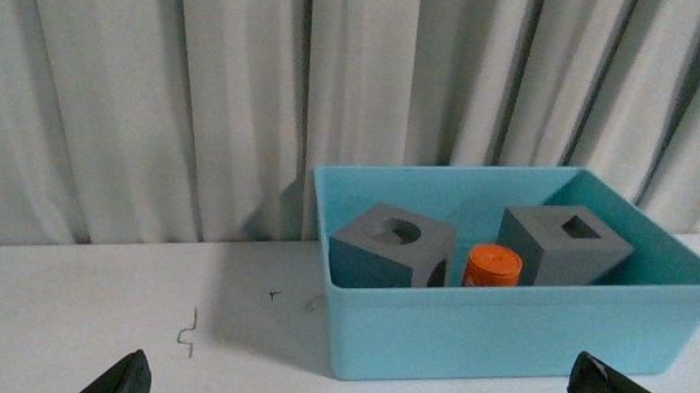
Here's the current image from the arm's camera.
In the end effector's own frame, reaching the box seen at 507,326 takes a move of 155 millimeters right, 186 millimeters down and 244 millimeters forward.
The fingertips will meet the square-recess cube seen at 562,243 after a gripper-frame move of 235 millimeters right, 165 millimeters down and 339 millimeters forward.
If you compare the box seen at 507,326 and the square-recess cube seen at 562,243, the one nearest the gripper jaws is the box.
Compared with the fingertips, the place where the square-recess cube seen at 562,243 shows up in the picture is higher.
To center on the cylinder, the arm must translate right.
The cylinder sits 447 millimeters from the camera.
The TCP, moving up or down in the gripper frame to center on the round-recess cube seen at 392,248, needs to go 163 millimeters down.
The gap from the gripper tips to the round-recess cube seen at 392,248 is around 372 millimeters.
